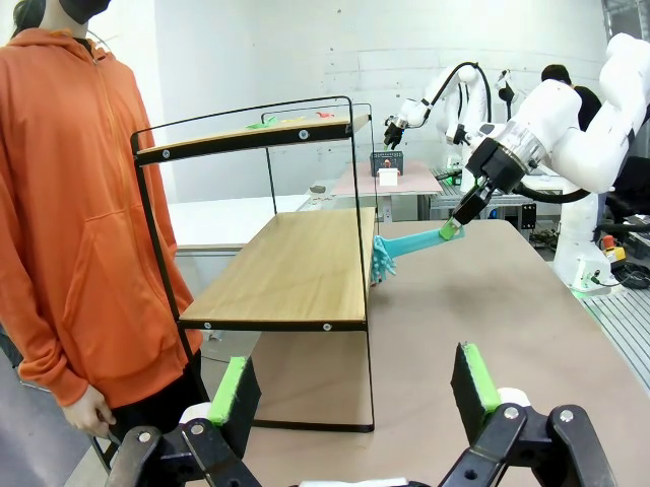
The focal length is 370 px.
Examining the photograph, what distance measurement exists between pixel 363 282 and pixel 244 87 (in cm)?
306.6

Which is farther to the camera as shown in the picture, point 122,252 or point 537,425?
point 122,252

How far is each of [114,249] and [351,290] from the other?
38.9 centimetres

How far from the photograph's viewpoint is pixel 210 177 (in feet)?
7.313

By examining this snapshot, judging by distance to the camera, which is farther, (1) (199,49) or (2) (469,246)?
(1) (199,49)

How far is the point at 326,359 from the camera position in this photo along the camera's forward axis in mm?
538

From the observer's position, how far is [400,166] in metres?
2.189

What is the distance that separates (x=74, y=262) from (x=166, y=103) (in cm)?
162.7

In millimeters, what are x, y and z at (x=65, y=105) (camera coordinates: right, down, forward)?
(-395, -218, 428)

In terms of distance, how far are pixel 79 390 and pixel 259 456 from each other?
33.2cm

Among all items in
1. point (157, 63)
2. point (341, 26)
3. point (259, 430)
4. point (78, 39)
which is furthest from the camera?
point (341, 26)

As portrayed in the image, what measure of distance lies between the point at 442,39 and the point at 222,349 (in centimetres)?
326.1

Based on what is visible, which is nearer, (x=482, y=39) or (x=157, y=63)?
(x=157, y=63)

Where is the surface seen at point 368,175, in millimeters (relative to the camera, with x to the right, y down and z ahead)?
(284, -501, 2451)

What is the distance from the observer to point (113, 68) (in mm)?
549

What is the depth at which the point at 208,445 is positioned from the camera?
0.282ft

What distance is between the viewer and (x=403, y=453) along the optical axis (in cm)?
36.0

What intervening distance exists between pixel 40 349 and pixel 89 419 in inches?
5.59

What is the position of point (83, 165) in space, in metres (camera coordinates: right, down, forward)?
(-0.368, -0.126, 0.465)

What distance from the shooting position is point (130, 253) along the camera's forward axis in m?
0.552

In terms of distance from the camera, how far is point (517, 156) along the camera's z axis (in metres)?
0.525

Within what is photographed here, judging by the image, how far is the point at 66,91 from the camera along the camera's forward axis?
0.432 meters

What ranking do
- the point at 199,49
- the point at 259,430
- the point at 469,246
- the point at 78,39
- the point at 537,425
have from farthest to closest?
the point at 199,49 → the point at 469,246 → the point at 78,39 → the point at 259,430 → the point at 537,425
